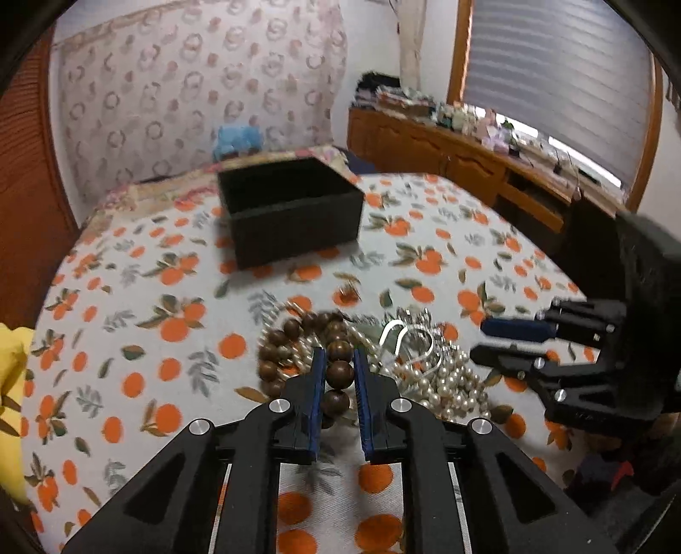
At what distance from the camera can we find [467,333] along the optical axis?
20.2cm

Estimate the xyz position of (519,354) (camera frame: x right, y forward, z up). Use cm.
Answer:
(11.1, 13.1, -4.0)

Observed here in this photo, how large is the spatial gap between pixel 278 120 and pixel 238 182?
76.47 inches

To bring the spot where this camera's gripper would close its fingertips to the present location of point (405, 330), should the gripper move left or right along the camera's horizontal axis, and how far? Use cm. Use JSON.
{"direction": "right", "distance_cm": 5.0}

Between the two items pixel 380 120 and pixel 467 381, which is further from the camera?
pixel 380 120

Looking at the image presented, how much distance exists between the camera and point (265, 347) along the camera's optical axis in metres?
0.165

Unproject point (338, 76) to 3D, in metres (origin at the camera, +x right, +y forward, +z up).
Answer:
(-0.016, 1.645, 1.768)

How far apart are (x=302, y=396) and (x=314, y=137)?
7.526ft

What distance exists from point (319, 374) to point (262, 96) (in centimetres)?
218.9

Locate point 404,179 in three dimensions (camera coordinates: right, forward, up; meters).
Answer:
(0.115, 0.426, 0.196)

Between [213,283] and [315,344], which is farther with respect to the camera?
[213,283]

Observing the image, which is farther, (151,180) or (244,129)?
(244,129)

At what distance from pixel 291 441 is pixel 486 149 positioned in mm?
1540

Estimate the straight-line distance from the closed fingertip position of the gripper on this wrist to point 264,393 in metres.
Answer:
0.062

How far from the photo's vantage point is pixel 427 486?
46 mm

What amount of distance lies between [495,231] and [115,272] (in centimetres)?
50.4

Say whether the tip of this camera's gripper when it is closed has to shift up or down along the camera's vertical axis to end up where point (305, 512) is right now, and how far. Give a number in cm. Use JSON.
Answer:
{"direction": "down", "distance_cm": 8.7}

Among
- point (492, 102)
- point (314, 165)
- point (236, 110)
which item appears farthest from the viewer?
point (236, 110)

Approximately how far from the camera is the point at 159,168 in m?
1.498

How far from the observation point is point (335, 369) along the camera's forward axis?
11.3 cm

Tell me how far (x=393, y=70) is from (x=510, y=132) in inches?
49.15

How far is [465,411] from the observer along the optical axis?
5.83 inches

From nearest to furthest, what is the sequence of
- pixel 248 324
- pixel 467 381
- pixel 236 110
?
pixel 467 381 < pixel 248 324 < pixel 236 110

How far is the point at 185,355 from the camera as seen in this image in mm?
164

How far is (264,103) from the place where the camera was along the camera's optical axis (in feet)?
5.246

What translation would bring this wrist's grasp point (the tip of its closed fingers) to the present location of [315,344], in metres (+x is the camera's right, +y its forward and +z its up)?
(-0.017, 0.045, -0.002)

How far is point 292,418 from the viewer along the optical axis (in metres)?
0.076
